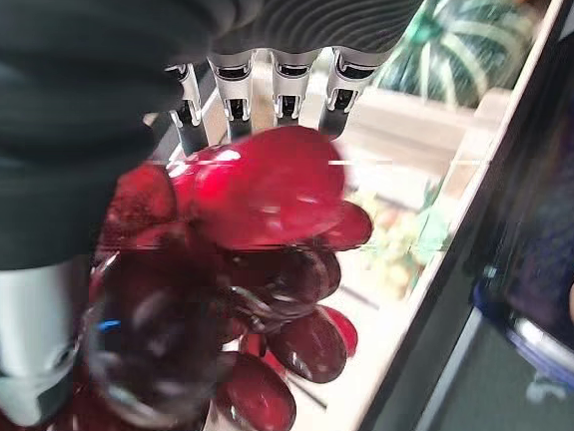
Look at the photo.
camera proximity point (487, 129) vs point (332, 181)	Point (332, 181)
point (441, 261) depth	0.302 metres
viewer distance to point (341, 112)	0.159 metres
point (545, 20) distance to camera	0.387 metres
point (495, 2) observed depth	0.398 metres
